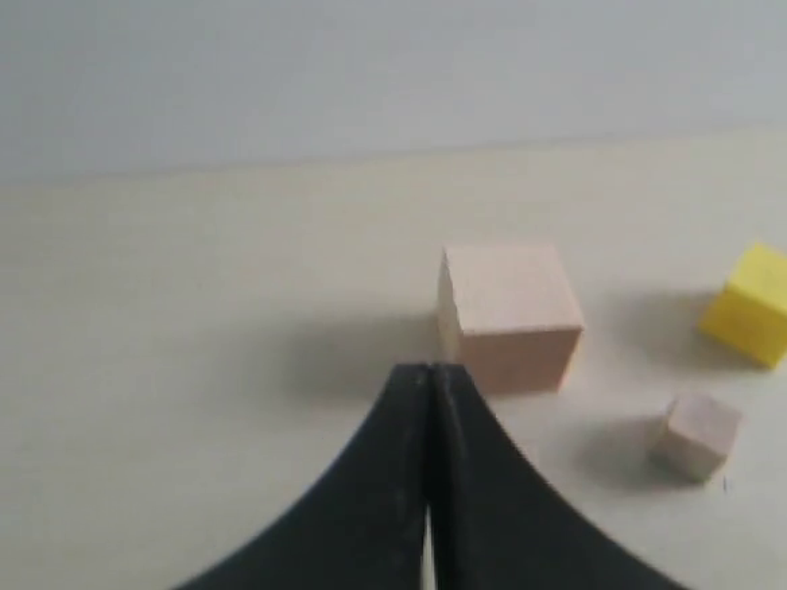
In the camera image, which side of the small cube @ 696,438 is the hand on: right or left?
Answer:
left
Is the gripper located left or right of the large pale wood cube @ 510,321 in the camera view?
Answer:
left
Answer up or down. In the frame, which way is the yellow cube @ 771,297 from the small cube @ 696,438?
Answer:
up
Should the robot shift its gripper right or left to make more space between the gripper and the yellow cube @ 771,297?
Answer:
left
